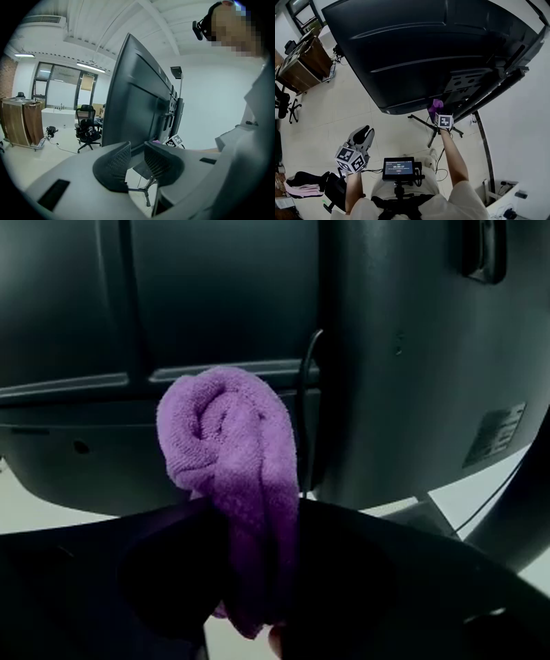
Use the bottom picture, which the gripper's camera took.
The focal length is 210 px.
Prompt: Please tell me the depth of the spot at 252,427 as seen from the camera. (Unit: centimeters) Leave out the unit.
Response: 9.0

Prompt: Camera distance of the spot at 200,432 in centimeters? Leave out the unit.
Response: 9.1

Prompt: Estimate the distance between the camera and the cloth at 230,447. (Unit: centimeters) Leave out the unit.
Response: 8.8

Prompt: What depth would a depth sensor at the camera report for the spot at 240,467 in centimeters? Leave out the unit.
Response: 8.6

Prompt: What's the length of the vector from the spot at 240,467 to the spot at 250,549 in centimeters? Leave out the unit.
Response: 4.0

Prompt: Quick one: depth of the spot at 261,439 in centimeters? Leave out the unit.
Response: 9.2

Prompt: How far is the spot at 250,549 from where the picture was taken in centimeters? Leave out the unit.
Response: 9.4

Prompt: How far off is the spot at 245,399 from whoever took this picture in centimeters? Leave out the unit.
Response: 9.2

